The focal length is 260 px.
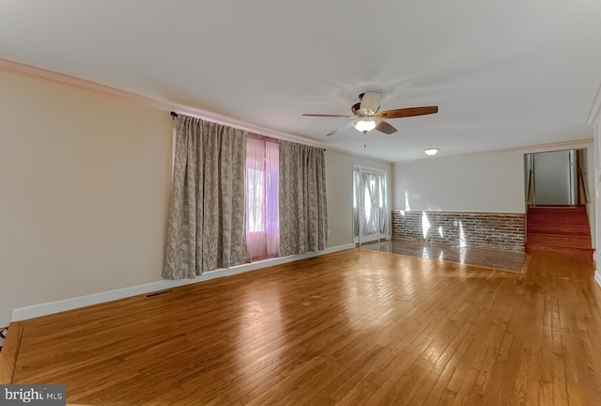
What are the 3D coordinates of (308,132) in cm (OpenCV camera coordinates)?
(15, -132, 486)

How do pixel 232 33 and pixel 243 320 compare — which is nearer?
pixel 232 33

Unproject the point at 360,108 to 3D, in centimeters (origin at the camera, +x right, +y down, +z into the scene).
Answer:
(72, -114, 311)

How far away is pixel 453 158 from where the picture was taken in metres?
7.12

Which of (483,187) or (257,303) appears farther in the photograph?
(483,187)

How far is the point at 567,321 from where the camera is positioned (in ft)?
8.21

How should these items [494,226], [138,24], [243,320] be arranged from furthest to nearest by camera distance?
[494,226] > [243,320] > [138,24]

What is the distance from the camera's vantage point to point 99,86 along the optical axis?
2938mm

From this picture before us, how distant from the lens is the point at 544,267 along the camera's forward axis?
459 centimetres

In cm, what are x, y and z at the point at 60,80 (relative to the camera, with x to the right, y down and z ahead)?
(-255, -130, 274)

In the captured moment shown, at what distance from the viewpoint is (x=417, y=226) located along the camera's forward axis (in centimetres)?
776

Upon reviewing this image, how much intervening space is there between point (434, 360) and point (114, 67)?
384cm

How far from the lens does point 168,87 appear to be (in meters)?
3.01

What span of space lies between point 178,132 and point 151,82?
798mm

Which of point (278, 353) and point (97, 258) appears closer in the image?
point (278, 353)

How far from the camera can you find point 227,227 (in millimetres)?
3975

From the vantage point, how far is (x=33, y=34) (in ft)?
6.75

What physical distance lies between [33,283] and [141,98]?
2.34m

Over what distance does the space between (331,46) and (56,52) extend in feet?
8.05

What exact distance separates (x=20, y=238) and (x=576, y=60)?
5.60 meters

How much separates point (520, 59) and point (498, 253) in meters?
4.90

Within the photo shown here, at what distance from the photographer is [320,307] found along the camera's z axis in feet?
9.48

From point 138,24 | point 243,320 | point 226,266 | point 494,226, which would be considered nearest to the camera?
point 138,24
